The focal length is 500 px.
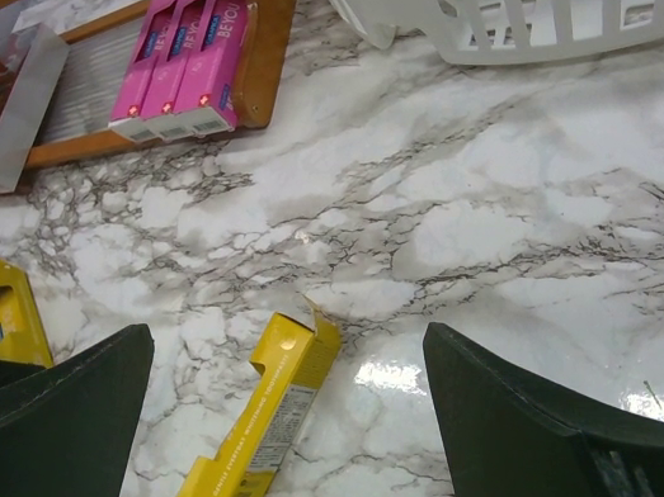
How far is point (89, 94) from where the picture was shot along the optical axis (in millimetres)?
558

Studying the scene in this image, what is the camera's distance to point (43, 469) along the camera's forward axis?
0.276 ft

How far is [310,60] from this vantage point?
41.3 centimetres

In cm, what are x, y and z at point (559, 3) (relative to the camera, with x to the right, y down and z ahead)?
(11.2, -12.1, 25.5)

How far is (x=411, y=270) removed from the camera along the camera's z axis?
30.4 centimetres

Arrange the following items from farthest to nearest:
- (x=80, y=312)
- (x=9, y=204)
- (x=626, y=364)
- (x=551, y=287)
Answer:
1. (x=9, y=204)
2. (x=80, y=312)
3. (x=551, y=287)
4. (x=626, y=364)

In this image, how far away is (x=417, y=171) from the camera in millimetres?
328

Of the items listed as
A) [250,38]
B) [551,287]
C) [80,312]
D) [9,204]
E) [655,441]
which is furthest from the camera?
[9,204]

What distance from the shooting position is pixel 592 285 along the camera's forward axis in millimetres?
257

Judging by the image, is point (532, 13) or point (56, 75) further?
point (56, 75)

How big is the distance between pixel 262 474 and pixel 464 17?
28.1cm

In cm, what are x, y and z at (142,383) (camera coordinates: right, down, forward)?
(-5.4, 3.9, 13.8)

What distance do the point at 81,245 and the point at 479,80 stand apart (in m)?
0.38

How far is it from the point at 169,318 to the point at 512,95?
288mm

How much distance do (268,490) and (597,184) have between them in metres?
0.26

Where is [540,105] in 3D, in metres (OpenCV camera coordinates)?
(0.124, -0.085, 0.307)

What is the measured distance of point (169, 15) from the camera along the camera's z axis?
0.44 meters

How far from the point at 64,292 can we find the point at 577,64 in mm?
450

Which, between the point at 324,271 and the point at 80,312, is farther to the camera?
the point at 80,312

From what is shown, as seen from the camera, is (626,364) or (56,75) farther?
(56,75)

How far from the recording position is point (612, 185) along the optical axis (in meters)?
0.27

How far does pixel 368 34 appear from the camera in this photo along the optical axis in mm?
354

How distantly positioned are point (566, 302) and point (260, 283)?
7.66 inches
